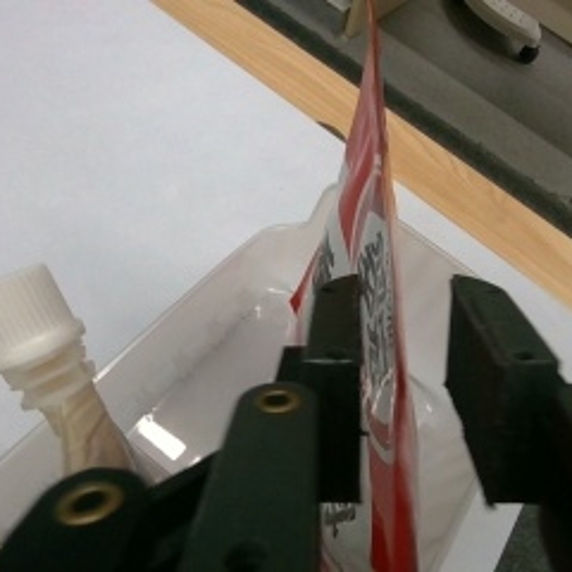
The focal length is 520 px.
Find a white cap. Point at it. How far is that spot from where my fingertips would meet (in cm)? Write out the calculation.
Where the fingertips would meet: pixel (402, 315), depth ≈ 11.2 cm
White cap: pixel (27, 325), depth ≈ 10.2 cm
Forward = object depth - fingertip depth = 10.2 - 11.2 = -1.0 cm
Right of the fingertips ≈ -7.5 cm
Down from the fingertips ≈ 0.1 cm
Straight-line distance = sqrt(forward^2 + right^2 + down^2) = sqrt((-1.0)^2 + (-7.5)^2 + 0.1^2) = 7.6 cm
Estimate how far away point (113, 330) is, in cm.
27.1
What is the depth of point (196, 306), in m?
0.245
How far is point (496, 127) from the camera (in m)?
1.488
